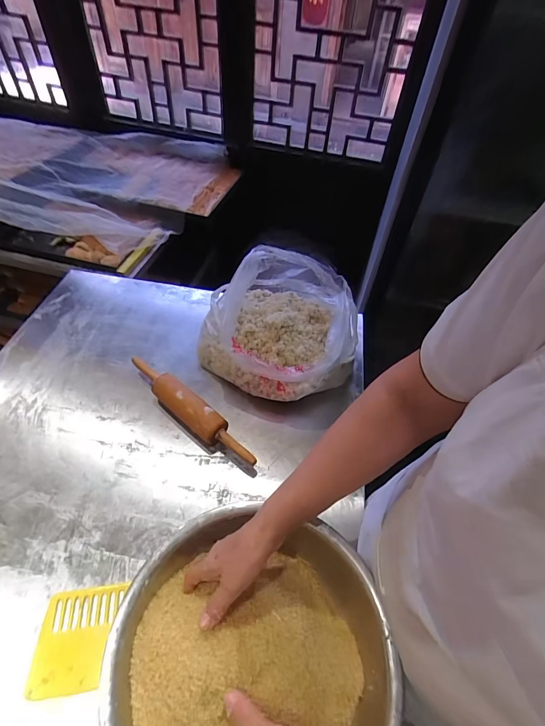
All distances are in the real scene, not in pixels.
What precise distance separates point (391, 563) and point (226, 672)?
0.705ft

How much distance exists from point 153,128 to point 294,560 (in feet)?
5.303

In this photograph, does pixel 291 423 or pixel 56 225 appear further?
pixel 56 225

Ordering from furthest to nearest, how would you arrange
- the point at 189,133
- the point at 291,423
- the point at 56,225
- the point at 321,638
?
1. the point at 189,133
2. the point at 56,225
3. the point at 291,423
4. the point at 321,638

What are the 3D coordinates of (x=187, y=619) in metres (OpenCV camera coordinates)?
(-0.105, 0.316, 0.439)

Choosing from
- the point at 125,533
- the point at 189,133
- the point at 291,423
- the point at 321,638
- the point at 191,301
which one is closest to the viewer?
the point at 321,638

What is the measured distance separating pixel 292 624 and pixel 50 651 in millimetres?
322

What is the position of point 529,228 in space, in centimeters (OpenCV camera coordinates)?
(18.3, -9.6, 25.4)

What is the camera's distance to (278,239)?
148.5cm

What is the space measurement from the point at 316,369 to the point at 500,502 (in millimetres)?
451

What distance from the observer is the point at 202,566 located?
44.6 centimetres

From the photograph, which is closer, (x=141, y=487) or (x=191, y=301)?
(x=141, y=487)

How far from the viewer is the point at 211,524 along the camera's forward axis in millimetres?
502

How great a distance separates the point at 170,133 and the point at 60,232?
2.061ft

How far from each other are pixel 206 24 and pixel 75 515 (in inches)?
58.25

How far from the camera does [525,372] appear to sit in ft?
0.785

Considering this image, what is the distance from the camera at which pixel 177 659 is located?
401 mm

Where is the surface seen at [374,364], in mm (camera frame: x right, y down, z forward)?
(349, 6, 1223)

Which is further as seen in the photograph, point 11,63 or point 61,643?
point 11,63

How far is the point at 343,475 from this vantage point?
408 mm

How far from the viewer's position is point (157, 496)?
24.19 inches

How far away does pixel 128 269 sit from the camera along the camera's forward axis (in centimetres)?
107.2

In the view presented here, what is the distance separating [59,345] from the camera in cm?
82.3
